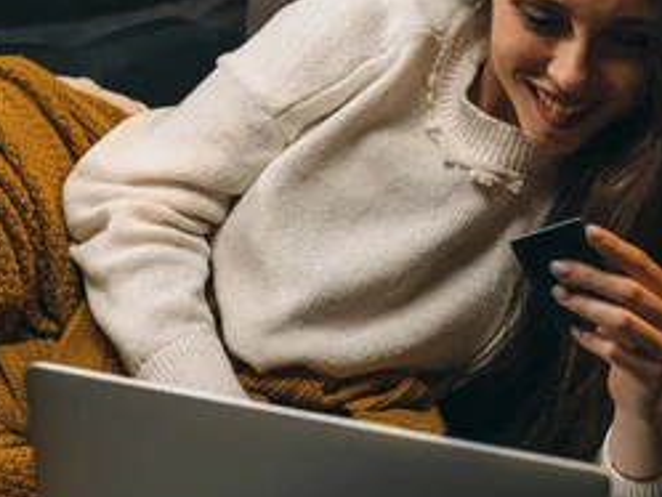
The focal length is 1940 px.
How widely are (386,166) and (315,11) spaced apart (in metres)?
0.15

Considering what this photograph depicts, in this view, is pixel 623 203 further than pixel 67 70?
No

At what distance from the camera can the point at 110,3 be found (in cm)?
217

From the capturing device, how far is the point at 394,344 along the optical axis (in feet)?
5.48

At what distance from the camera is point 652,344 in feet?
4.55

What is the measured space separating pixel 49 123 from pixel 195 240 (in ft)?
0.69

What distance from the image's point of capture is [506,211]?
169 cm

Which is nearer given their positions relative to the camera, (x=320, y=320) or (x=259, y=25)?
(x=320, y=320)

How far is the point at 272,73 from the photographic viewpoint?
1689 millimetres

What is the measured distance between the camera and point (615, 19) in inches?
59.6

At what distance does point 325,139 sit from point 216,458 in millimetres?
564

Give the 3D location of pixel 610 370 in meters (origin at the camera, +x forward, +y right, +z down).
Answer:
(1.54, 0.22, 0.10)

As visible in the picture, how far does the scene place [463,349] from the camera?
171cm

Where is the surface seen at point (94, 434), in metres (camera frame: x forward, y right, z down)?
(1.19, -0.14, 0.11)

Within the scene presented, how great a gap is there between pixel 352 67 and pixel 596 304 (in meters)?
0.41

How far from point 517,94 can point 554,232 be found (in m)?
0.29

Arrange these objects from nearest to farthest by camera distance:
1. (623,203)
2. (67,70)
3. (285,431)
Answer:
(285,431) → (623,203) → (67,70)

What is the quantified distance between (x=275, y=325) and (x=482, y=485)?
584 mm

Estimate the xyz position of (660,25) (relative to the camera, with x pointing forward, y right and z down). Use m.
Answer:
(1.51, 0.26, -0.17)

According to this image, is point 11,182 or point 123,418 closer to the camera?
point 123,418

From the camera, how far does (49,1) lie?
213cm

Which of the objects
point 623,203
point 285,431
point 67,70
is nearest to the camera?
point 285,431

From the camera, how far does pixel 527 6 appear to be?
1.55m
